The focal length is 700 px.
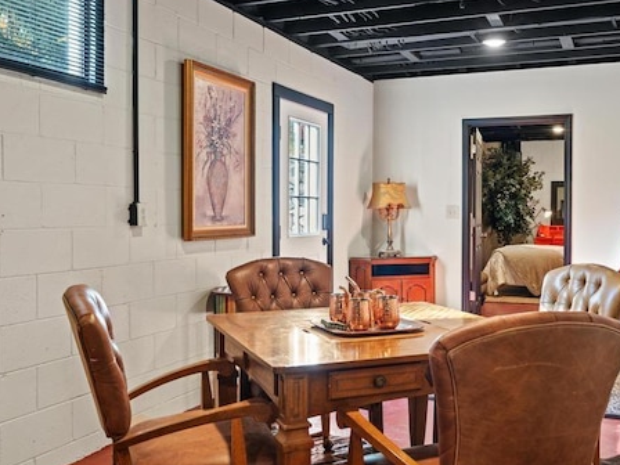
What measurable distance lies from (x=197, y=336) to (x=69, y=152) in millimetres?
1471

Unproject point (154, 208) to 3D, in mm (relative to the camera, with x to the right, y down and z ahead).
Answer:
(-853, -133, 3880)

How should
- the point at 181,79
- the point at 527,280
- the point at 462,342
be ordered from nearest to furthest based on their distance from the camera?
the point at 462,342
the point at 181,79
the point at 527,280

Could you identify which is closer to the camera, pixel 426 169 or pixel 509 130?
pixel 426 169

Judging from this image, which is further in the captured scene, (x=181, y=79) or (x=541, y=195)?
(x=541, y=195)

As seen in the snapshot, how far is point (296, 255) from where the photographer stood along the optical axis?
5.56 meters

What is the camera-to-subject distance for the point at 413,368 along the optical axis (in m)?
2.22

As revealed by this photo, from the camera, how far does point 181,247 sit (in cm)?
412

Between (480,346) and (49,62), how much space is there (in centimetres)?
245

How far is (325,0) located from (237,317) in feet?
8.54

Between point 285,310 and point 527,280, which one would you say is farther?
point 527,280

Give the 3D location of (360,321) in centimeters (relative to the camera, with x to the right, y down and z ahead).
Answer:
(19, 33, 259)

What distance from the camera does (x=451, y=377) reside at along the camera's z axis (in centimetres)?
161

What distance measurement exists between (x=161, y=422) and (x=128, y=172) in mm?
1864

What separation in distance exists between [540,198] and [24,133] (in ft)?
33.6

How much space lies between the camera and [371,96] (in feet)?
23.4

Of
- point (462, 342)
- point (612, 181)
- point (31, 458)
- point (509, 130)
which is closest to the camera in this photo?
point (462, 342)

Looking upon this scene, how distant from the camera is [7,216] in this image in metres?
2.98

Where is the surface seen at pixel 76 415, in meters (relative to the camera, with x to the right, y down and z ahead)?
(-1.10, 0.87, 3.36)

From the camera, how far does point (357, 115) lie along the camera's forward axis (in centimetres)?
679

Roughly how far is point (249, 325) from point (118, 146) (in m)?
1.35

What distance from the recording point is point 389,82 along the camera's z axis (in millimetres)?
7114

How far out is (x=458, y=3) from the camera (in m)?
4.80
